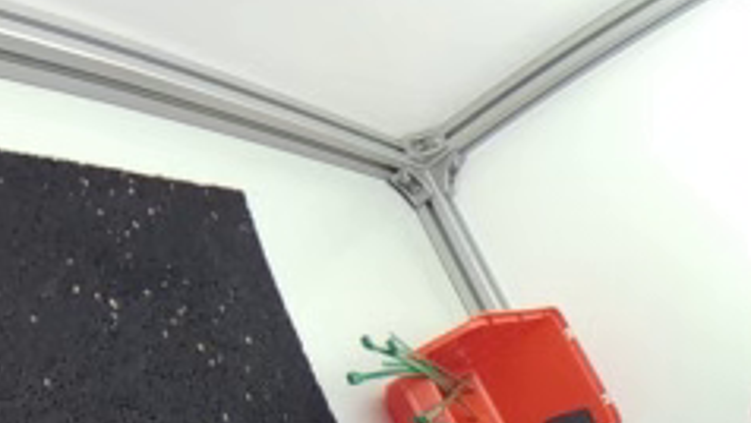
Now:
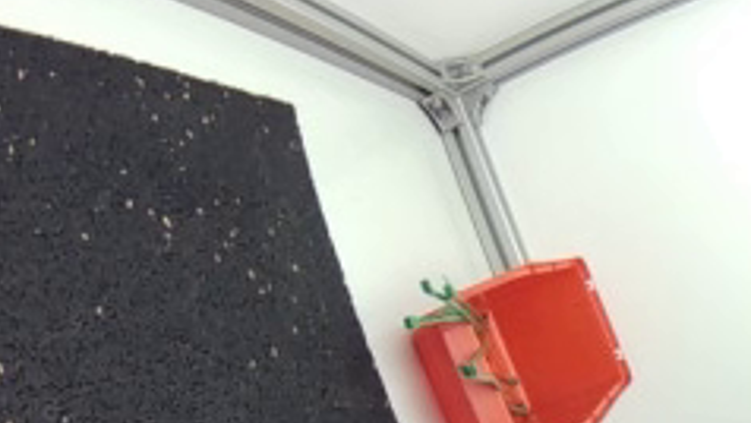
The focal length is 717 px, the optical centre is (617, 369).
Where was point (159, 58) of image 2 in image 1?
[103, 159]
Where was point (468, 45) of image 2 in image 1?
[429, 119]
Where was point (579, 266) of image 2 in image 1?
[553, 316]
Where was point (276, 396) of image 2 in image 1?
out of view
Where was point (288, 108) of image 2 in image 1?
[237, 195]
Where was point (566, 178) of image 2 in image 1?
[541, 234]
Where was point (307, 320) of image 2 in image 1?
[262, 387]
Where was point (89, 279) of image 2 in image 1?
[38, 355]
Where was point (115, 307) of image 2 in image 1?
[62, 379]
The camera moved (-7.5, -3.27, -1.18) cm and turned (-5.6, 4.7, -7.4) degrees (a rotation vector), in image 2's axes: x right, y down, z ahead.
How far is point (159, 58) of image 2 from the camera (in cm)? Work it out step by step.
Match in image 1: (103, 159)
Lens distortion: too large to triangulate
Depth by eye ≈ 37.1 cm
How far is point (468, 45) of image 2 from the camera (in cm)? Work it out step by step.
Match in image 1: (429, 119)
Lens distortion: too large to triangulate
Depth by eye ≈ 79.3 cm
